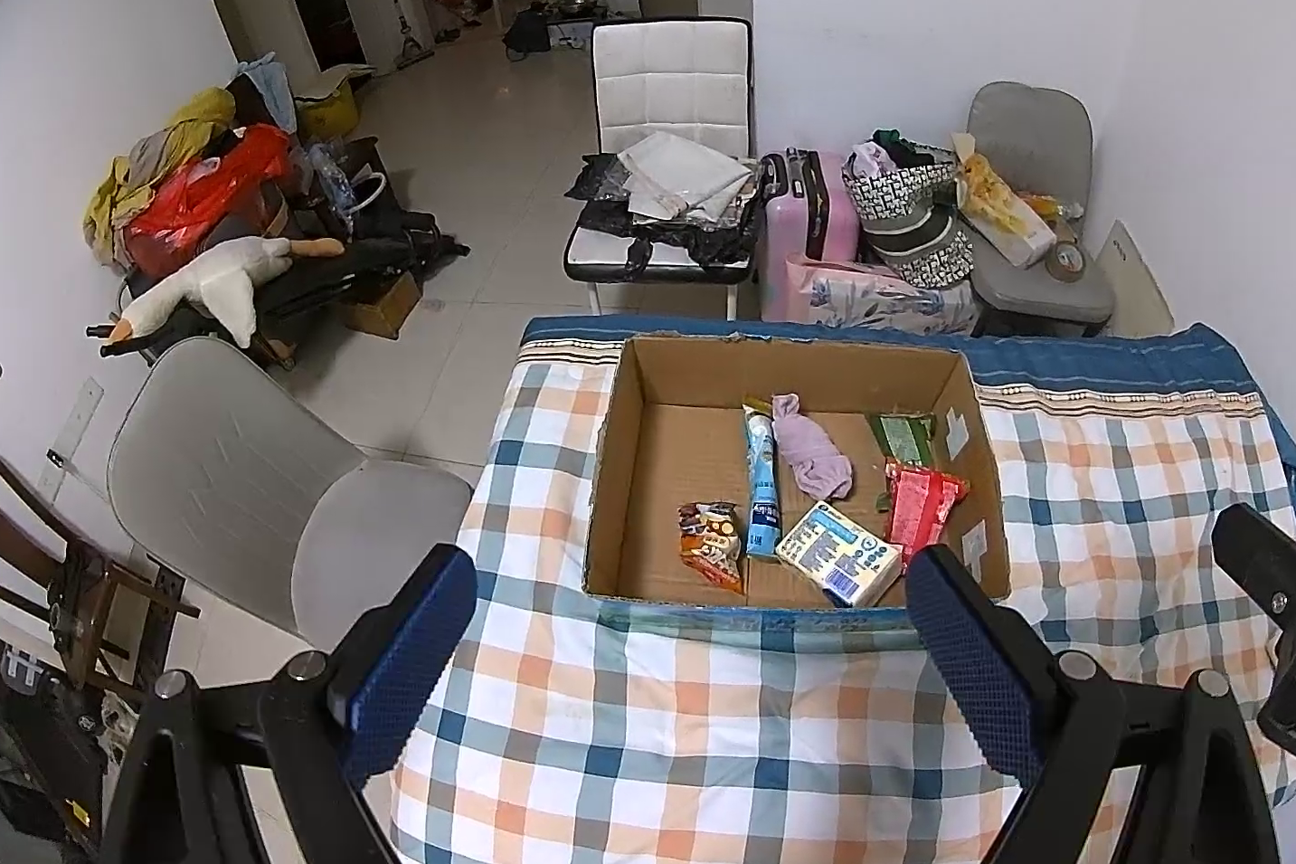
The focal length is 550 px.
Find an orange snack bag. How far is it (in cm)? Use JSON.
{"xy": [711, 536], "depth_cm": 45.7}
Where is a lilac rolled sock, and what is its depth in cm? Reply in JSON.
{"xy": [815, 450], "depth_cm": 52.5}
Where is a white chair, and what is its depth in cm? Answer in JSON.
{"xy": [674, 80], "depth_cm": 124.1}
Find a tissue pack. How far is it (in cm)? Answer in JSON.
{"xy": [849, 555], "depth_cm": 43.3}
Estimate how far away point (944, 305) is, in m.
1.227
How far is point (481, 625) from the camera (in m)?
0.466
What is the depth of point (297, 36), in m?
2.426
